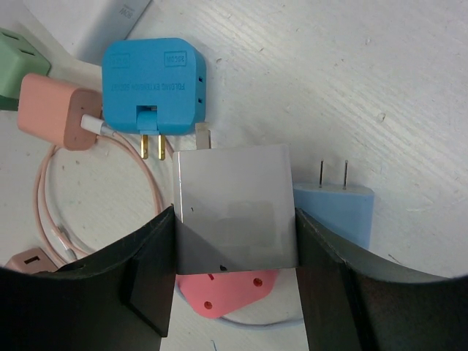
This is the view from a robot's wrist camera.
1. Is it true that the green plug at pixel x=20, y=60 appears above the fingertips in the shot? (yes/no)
Yes.
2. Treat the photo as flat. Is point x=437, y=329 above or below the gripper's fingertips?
In the photo, point x=437, y=329 is below the gripper's fingertips.
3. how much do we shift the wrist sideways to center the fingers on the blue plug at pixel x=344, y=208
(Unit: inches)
To be in line with the blue plug at pixel x=344, y=208, the fingertips should slide 2.1 inches right.
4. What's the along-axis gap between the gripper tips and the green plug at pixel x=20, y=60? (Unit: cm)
In the pointing direction, the distance still to close between the jaws and the green plug at pixel x=20, y=60 is 10.2 centimetres.
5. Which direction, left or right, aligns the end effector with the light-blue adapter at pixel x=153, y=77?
Measured against the claw, the light-blue adapter at pixel x=153, y=77 lies left.
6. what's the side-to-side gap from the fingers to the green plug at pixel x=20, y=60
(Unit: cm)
The arm's lateral step to align the jaws with the green plug at pixel x=20, y=60 is 14.6 centimetres left.
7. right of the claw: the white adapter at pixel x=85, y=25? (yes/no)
no
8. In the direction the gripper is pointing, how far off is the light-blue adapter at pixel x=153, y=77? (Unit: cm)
To be level with the light-blue adapter at pixel x=153, y=77, the gripper must still advance 7.4 centimetres.
